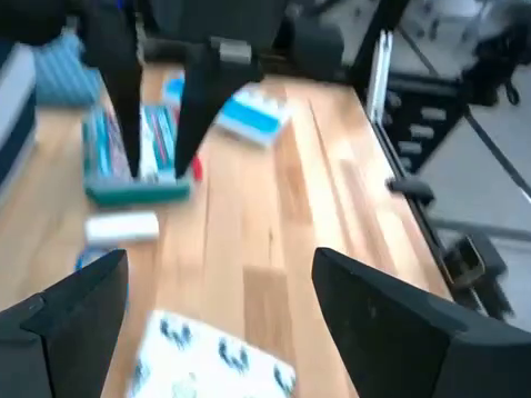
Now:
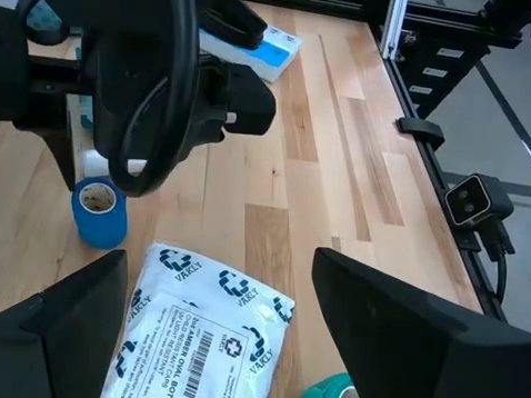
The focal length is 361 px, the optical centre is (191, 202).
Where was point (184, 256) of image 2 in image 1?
[184, 325]
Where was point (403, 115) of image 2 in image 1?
[393, 174]
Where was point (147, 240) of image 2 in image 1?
[147, 308]
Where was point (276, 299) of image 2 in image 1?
[276, 369]
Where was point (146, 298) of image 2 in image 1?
[147, 371]
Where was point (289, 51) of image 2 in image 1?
[280, 118]
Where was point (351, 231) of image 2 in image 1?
hidden
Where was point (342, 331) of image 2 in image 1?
on the gripper
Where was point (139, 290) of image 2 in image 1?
[140, 363]
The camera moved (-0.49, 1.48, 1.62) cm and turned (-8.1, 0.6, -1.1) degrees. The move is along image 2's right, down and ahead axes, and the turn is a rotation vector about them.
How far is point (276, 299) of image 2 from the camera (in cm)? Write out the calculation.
In image 1: (276, 369)
Lens distortion: small
Corrected for the turn = (276, 369) rotated by (8.1, -0.6, 1.1) degrees = (265, 312)
Parallax in y = 312 − 299 = 13 px
Pixels from centre = 312 − 202 = 110 px
Depth = (focal length × move down − pixels from centre × move ahead) / parallax = (361 × 1.48 − 110 × 1.62) / 13 = (534.28 − 178.2) / 13 = 356.08 / 13 = 27.4 cm
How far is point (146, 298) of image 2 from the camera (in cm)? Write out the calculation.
In image 1: (147, 371)
Lens distortion: small
Corrected for the turn = (147, 371) rotated by (8.1, -0.6, 1.1) degrees = (143, 312)
Parallax in y = 312 − 298 = 14 px
Pixels from centre = 312 − 202 = 110 px
Depth = (focal length × move down − pixels from centre × move ahead) / parallax = (361 × 1.48 − 110 × 1.62) / 14 = (534.28 − 178.2) / 14 = 356.08 / 14 = 25.4 cm
